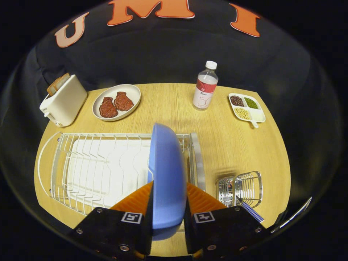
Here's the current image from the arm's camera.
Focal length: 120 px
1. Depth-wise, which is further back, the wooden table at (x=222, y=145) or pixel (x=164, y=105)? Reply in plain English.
That would be pixel (x=164, y=105).
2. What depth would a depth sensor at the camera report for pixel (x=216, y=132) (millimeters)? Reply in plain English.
It's about 337 mm away.
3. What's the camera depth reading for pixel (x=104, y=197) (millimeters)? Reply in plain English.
It's about 214 mm away.
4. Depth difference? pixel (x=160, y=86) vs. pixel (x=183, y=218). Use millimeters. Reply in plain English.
That's about 366 mm.
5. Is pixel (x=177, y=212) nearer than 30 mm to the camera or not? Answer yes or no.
no
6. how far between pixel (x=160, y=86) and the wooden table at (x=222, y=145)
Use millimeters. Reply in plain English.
Somewhere around 331 mm.
